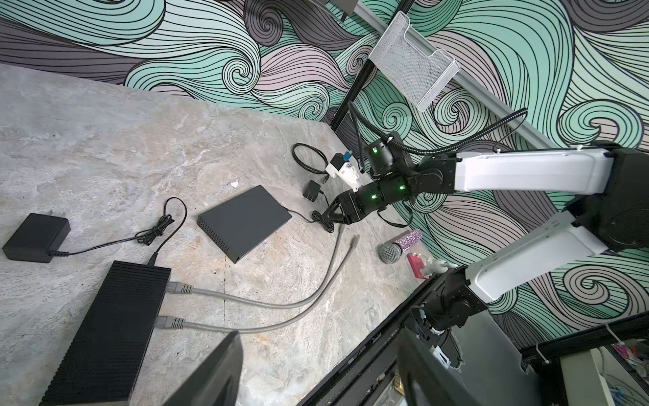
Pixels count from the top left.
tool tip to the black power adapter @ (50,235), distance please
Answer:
Approx. 38.2 cm
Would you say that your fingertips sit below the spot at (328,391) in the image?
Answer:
No
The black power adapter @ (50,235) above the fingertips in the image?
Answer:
Yes
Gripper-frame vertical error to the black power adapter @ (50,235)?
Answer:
6.6 cm down
